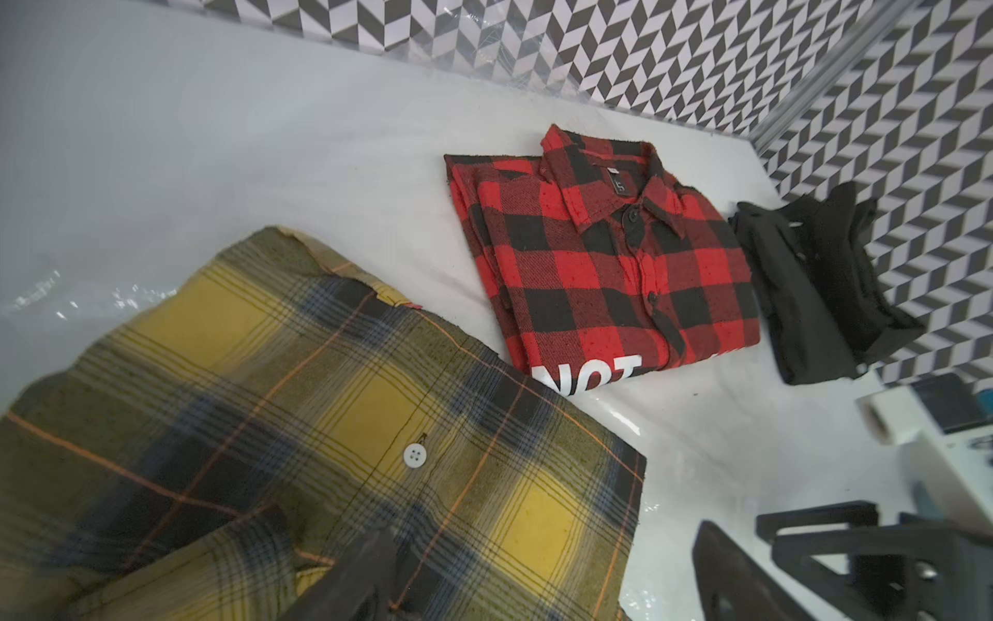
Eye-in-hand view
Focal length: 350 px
Q1. Left or right of the claw is the red plaid shirt at x=607, y=268?
A1. To bring the tool in line with the red plaid shirt at x=607, y=268, nudge it right.

Q2. Tell me the sideways distance I'd have to cover to line up with the folded yellow plaid shirt at x=322, y=408. [cm] Round it.
A2. For the fingers to line up with the folded yellow plaid shirt at x=322, y=408, the hand should shift 10 cm left.

Q3. What distance along the pointing axis separates the jaws from the red plaid shirt at x=607, y=268? [cm] Round it.
A3. Along the gripper's pointing direction, the red plaid shirt at x=607, y=268 lies ahead of the fingertips by 24 cm.

Q4. How far ahead, along the approach direction, is the folded yellow plaid shirt at x=322, y=408 from the gripper fingers? [cm] Round it.
A4. The remaining forward travel before the fingers are even with the folded yellow plaid shirt at x=322, y=408 is 8 cm.

